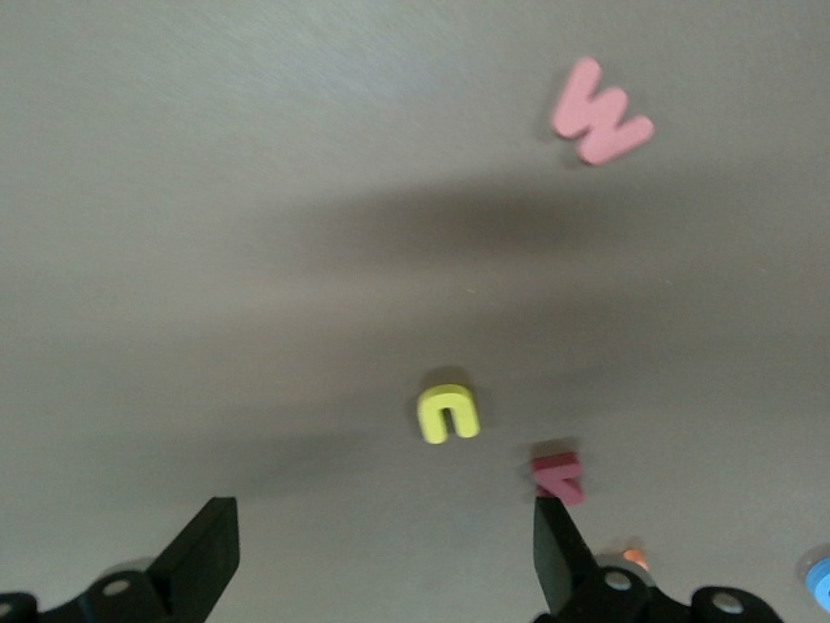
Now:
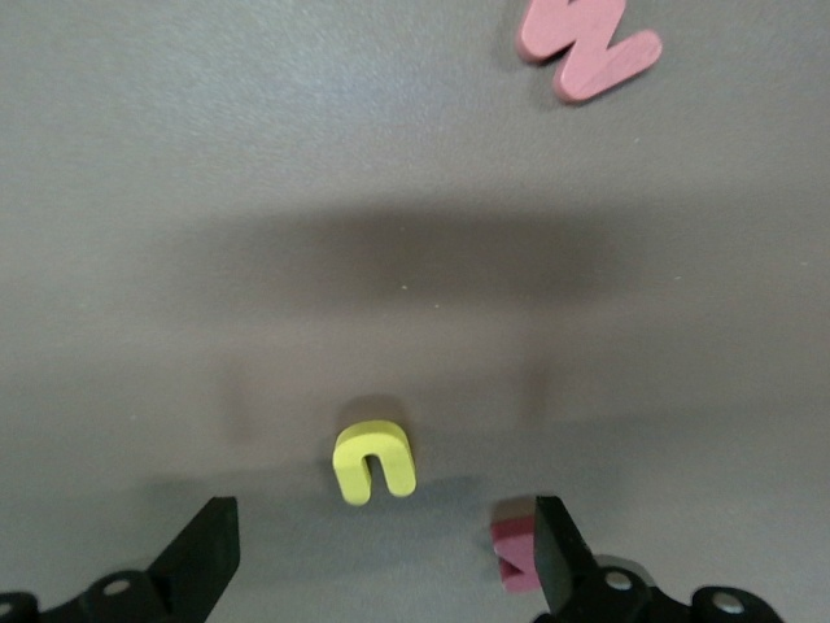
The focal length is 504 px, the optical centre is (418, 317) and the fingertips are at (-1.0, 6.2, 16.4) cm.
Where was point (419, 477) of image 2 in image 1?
[482, 423]
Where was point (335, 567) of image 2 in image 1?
[413, 492]
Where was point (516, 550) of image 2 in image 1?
[551, 478]
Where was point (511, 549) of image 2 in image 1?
[547, 477]
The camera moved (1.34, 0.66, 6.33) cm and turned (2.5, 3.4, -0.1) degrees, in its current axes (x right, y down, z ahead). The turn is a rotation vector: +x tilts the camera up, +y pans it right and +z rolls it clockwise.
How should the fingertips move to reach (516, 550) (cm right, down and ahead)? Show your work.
Same point in image 1: (551, 478)
Lens distortion: small
Corrected for the turn = (551, 478) rotated by (-2.5, -3.4, 0.1) degrees = (521, 500)
Shift in y = 500 - 550 = -50 px
Pixels from centre = 500 - 317 = 183 px
Depth = (focal length × move down - pixels from centre × move ahead) / shift = (504 × 0.66 - 183 × 6.33) / (-50) = (332.64 - 1158.39) / (-50) = -825.75 / (-50) = 16.5 cm
Right of the camera = (x - centre x) × depth / focal length = (516 - 418) × 16.5 / 504 = 3.2 cm
Down from the camera = (y - centre y) × depth / focal length = (550 - 317) × 16.5 / 504 = 7.6 cm
From the fingertips = (right, down, depth) - fingertips = (3.2, 7.6, 16.5) - (-1.0, 6.2, 16.4) = (4.2, 1.4, 0.1) cm
Would the fingertips close on that exact spot? maybe
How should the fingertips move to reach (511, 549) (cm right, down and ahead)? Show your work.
Same point in image 1: (547, 477)
Lens distortion: small
Corrected for the turn = (547, 477) rotated by (-2.5, -3.4, 0.1) degrees = (517, 499)
Shift in y = 499 - 549 = -50 px
Pixels from centre = 499 - 317 = 182 px
Depth = (focal length × move down - pixels from centre × move ahead) / shift = (504 × 0.66 - 182 × 6.33) / (-50) = (332.64 - 1152.06) / (-50) = -819.42 / (-50) = 16.4 cm
Right of the camera = (x - centre x) × depth / focal length = (511 - 418) × 16.4 / 504 = 3.0 cm
Down from the camera = (y - centre y) × depth / focal length = (549 - 317) × 16.4 / 504 = 7.5 cm
From the fingertips = (right, down, depth) - fingertips = (3.0, 7.5, 16.4) - (-1.0, 6.2, 16.4) = (4.0, 1.3, 0.0) cm
Would the fingertips close on that exact spot? maybe
